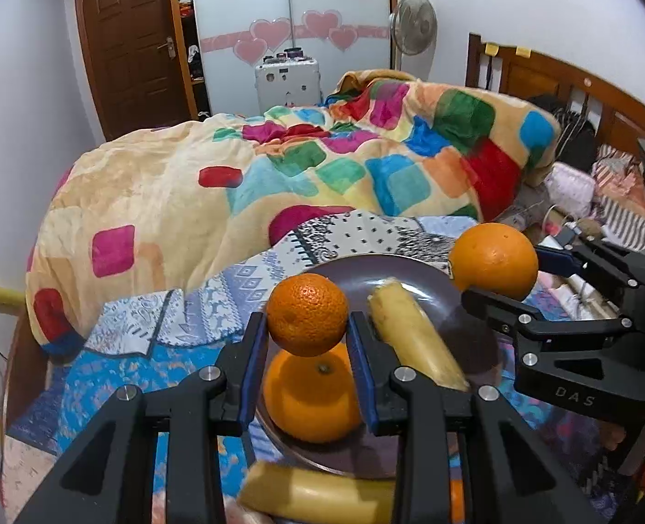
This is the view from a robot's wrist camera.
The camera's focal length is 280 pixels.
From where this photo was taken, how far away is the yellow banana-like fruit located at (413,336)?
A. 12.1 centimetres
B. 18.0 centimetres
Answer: B
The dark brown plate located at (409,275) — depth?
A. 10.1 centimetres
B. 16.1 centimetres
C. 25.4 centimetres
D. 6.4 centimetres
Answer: C
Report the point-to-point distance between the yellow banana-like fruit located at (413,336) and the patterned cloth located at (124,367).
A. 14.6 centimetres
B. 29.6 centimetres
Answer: B
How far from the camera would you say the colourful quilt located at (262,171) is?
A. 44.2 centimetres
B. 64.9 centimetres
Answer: A
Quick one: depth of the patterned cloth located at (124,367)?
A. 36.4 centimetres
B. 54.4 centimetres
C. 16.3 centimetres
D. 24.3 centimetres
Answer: D
